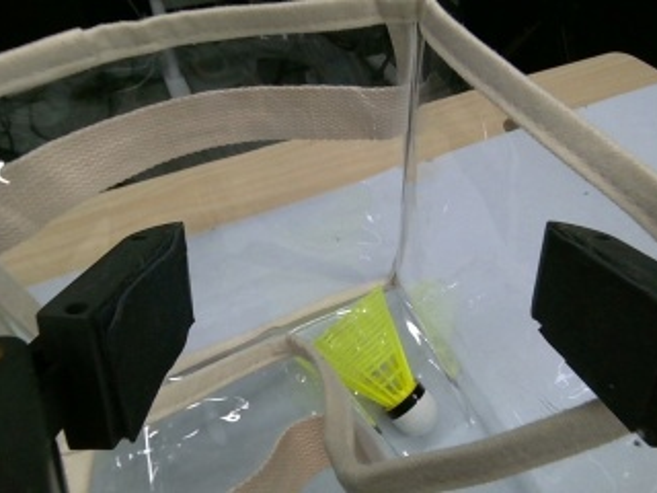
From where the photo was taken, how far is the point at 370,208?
0.362m

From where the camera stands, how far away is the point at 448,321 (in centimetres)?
30.1

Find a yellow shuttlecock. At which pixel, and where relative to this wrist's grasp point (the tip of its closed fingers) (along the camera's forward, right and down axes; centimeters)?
(378, 362), offset (14.2, 1.8, 5.9)

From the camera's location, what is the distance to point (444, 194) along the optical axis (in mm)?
378

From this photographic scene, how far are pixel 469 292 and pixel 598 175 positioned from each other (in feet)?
0.696

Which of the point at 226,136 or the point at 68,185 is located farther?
the point at 226,136

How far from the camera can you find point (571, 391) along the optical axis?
27.3 cm

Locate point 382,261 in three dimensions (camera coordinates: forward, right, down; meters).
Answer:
(0.328, 0.040, 0.011)

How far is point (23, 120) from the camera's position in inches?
6.28

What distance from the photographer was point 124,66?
0.161 meters

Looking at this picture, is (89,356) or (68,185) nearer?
(89,356)

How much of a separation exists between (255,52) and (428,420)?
0.684 ft

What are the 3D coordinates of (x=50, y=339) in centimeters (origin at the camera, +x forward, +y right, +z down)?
(6.8, -4.3, 1.4)

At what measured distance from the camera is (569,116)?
11.5cm

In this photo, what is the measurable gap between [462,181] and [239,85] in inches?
10.05

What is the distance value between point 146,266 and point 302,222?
0.876 ft

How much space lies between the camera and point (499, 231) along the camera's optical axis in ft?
1.161
